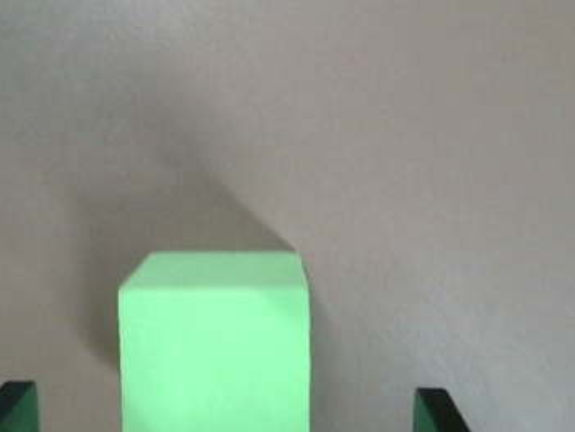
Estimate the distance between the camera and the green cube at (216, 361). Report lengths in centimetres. 20.3 centimetres, roughly.
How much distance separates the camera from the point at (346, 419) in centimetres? Close to 27.2 centimetres.
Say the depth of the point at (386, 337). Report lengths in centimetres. That's 26.9 centimetres.
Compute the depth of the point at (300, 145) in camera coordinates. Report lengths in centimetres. Its depth is about 25.7 centimetres.
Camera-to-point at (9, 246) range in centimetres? Somewhere near 25.1 centimetres.
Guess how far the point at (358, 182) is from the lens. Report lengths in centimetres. About 26.1 centimetres.
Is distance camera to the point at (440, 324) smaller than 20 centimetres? no
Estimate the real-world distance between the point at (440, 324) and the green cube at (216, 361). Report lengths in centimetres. It comes to 10.9 centimetres.
